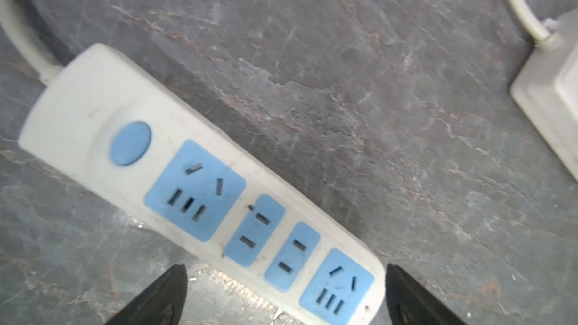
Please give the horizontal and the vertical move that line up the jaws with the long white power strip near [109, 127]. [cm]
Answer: Left: 7.8 cm, up: 5.4 cm
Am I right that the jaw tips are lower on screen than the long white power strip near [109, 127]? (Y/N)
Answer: Y
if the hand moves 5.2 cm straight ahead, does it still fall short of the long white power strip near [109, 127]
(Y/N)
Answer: N
